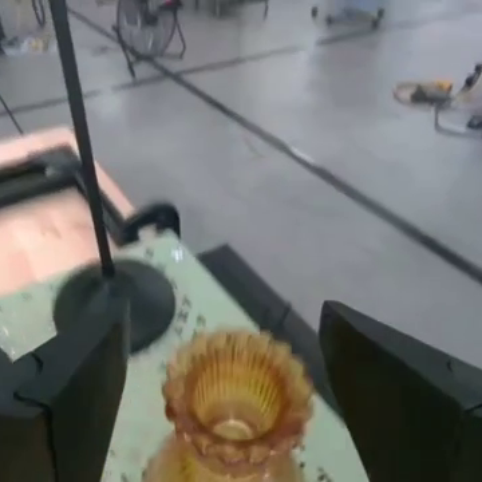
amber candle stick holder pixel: column 234, row 388
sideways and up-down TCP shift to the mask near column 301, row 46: Can't see any mask
